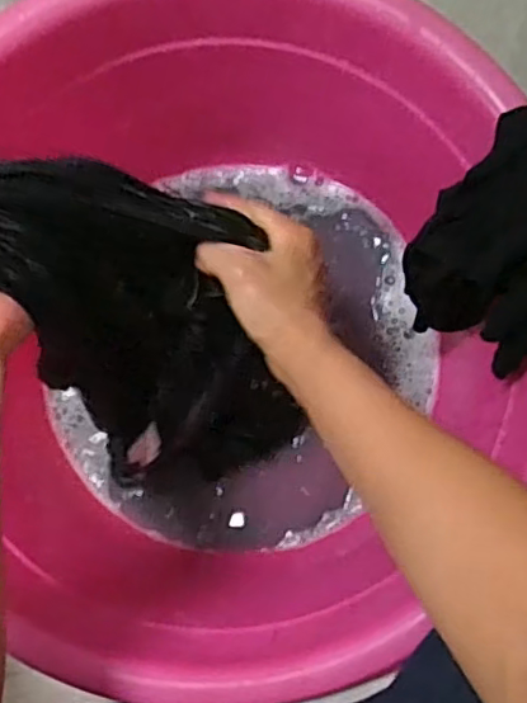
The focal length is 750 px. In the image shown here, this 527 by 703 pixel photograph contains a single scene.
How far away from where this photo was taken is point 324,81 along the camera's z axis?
796 millimetres

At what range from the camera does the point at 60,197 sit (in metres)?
0.437

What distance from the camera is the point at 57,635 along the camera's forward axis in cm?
44.9

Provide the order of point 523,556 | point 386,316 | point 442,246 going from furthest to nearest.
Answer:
point 386,316, point 442,246, point 523,556

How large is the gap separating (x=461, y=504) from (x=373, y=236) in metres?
0.353

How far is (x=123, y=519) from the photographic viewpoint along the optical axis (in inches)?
25.10

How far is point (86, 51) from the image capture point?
52.7cm

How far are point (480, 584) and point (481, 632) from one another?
0.021 meters

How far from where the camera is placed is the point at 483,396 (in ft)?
2.064

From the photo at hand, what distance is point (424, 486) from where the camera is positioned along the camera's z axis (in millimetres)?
361

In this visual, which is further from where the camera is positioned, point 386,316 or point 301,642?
point 386,316

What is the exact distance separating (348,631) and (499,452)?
15.2 centimetres

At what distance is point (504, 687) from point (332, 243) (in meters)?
0.432

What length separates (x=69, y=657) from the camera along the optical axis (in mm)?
442

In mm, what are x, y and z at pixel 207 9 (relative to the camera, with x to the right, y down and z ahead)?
(-36, -225, 513)

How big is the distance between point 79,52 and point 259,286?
226mm

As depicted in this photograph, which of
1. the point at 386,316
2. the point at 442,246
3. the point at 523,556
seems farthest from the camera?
the point at 386,316

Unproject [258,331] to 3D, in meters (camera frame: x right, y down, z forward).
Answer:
(-0.003, -0.011, 0.433)

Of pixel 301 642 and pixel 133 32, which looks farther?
pixel 133 32

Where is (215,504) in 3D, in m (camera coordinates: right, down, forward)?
(-0.041, 0.132, 0.637)

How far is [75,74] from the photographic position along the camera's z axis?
21.18 inches

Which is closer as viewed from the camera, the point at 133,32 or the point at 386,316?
the point at 133,32

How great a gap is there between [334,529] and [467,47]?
1.242 ft
